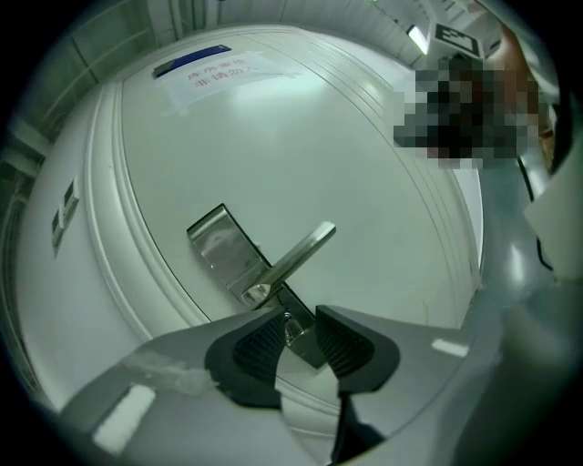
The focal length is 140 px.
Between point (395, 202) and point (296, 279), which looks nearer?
point (296, 279)

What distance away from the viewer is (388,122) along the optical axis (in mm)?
297

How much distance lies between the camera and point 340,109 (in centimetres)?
26.1

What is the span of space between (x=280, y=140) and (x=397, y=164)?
0.990 ft

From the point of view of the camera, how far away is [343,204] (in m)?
0.241

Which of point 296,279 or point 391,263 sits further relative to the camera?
point 391,263

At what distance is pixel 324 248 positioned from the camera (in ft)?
0.740

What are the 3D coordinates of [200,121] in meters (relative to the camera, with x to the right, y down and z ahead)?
(-0.180, -0.219, 0.191)

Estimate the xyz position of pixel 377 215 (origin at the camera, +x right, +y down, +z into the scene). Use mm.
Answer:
(173, -39, 257)

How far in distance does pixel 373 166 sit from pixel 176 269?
16.68 inches

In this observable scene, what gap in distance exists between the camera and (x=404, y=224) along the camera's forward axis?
0.277 metres

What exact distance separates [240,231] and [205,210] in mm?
65

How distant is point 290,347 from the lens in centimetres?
19.0

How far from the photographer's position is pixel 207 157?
0.192m

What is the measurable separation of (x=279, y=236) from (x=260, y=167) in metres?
0.118

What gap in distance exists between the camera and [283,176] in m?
0.220

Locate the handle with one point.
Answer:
[301, 254]

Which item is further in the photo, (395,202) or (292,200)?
(395,202)
